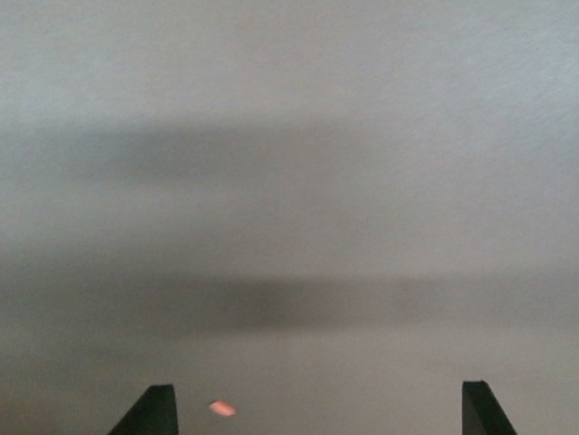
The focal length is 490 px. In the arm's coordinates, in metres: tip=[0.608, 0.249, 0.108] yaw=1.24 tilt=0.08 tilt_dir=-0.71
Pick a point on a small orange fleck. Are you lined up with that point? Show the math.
Small orange fleck: at (221, 407)
Going straight down, the gripper lands at: (336, 285)
Gap right in the image: about -0.070 m
Gap up in the image: about -0.076 m
Image right, in the arm's axes = (cos(yaw), sin(yaw)) = (cos(1.24), sin(1.24)) = (0.325, 0.946)
Image up, in the arm's axes = (-sin(yaw), cos(yaw)) = (-0.946, 0.325)
Move = gap right * image right + gap up * image up = -0.070 * (0.325, 0.946) + (-0.076) * (-0.946, 0.325) = (0.049, -0.091) m
Target = tip + move = (0.608, 0.249) + (0.049, -0.091) = (0.657, 0.158) m
Length of the move = sqrt(0.049^2 + (-0.091)^2) = 0.103 m
Lined up (within 0.02 m)? 0.103 >= 0.02, so no
